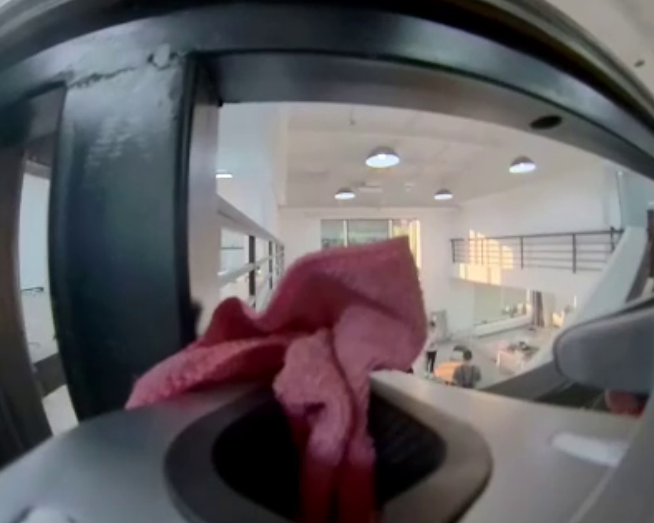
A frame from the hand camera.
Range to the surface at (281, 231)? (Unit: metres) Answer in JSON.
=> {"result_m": 7.150}
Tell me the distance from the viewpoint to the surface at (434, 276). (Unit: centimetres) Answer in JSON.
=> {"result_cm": 797.6}
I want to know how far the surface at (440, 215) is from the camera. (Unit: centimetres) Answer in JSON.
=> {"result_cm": 791.7}
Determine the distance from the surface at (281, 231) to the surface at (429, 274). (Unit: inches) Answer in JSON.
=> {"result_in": 195.9}
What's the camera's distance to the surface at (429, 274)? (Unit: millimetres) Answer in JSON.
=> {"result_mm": 7952}
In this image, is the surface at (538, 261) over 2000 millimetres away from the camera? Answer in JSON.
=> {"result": true}
